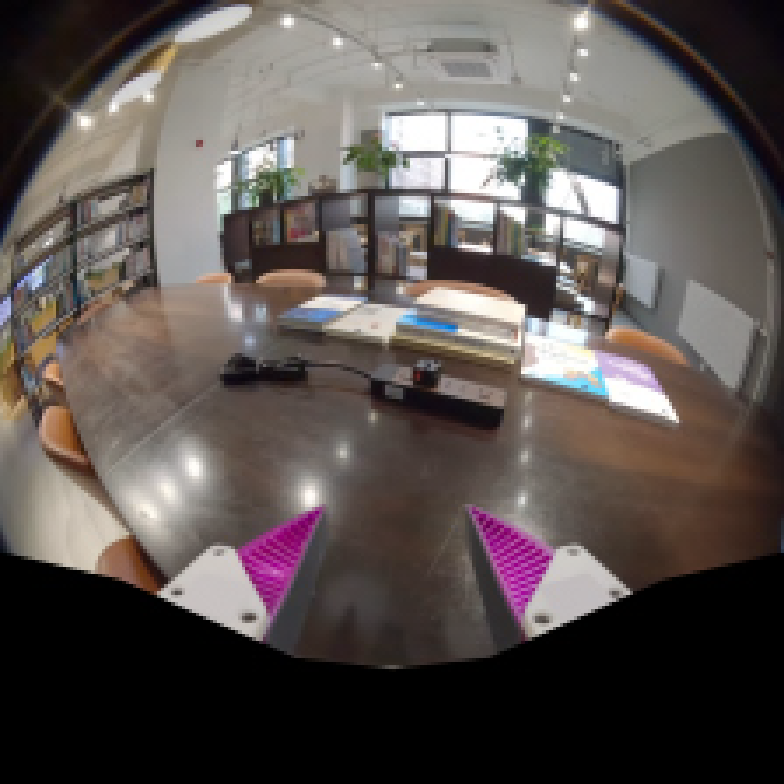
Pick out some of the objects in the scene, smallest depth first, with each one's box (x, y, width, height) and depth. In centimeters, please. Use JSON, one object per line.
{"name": "black power strip", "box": [371, 364, 137, 63], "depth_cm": 43.9}
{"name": "book", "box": [598, 350, 81, 77], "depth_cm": 52.0}
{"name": "book", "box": [413, 287, 112, 53], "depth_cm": 59.6}
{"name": "book", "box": [522, 336, 87, 66], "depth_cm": 60.0}
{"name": "book", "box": [396, 315, 126, 45], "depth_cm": 61.2}
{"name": "book", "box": [388, 332, 126, 36], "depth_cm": 65.4}
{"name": "book", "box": [322, 304, 88, 39], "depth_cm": 73.5}
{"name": "book", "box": [276, 294, 92, 38], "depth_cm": 77.2}
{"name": "orange chair", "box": [406, 280, 108, 21], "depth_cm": 105.0}
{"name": "green potted plant", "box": [483, 133, 87, 70], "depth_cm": 125.9}
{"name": "orange chair", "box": [256, 270, 70, 20], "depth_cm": 126.9}
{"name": "green potted plant", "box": [343, 136, 67, 53], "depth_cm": 172.7}
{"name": "green potted plant", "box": [234, 164, 70, 42], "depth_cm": 192.0}

